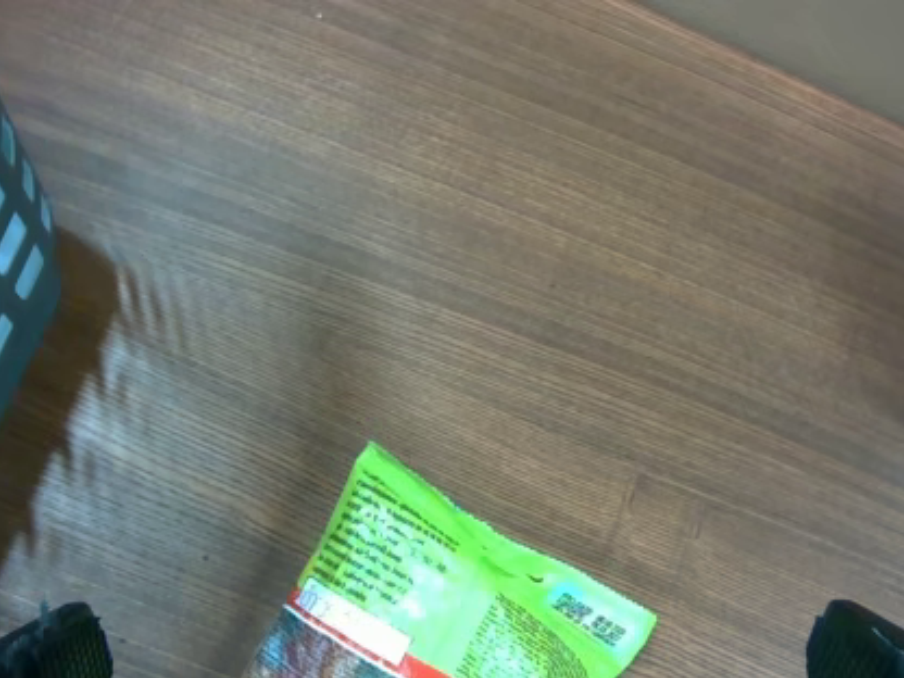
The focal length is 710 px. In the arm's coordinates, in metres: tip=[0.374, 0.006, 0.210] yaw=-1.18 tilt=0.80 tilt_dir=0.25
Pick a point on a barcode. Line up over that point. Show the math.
Barcode: pixel (607, 631)
Going straight down, the gripper lands at: (386, 638)
Gap right in the image ≈ 0.091 m
Gap up in the image ≈ 0.003 m
Image right, in the arm's axes = (cos(yaw), sin(yaw)) = (cos(-1.18), sin(-1.18)) = (0.381, -0.925)
Image up, in the arm's axes = (-sin(yaw), cos(yaw)) = (0.925, 0.381)
Move = gap right × image right + gap up × image up = 0.091 × (0.381, -0.925) + 0.003 × (0.925, 0.381) = (0.037, -0.083) m
New position = tip + move = (0.374, 0.006) + (0.037, -0.083) = (0.411, -0.077) m
Length of the move = √(0.037² + (-0.083)²) = 0.091 m
Lined up to begin with (within 0.02 m)? 0.091 ≥ 0.02, so no
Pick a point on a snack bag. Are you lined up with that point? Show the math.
Snack bag: pixel (448, 642)
Going straight down, the gripper lands at: (386, 638)
Gap right in the image ≈ 0.024 m
Gap up in the image ≈ -0.001 m
Image right, in the arm's axes = (cos(yaw), sin(yaw)) = (cos(-1.18), sin(-1.18)) = (0.381, -0.925)
Image up, in the arm's axes = (-sin(yaw), cos(yaw)) = (0.925, 0.381)
Move = gap right × image right + gap up × image up = 0.024 × (0.381, -0.925) + (-0.001) × (0.925, 0.381) = (0.008, -0.023) m
New position = tip + move = (0.374, 0.006) + (0.008, -0.023) = (0.382, -0.017) m
Length of the move = √(0.008² + (-0.023)²) = 0.024 m
Lined up (within 0.02 m)? 0.024 ≥ 0.02, so no
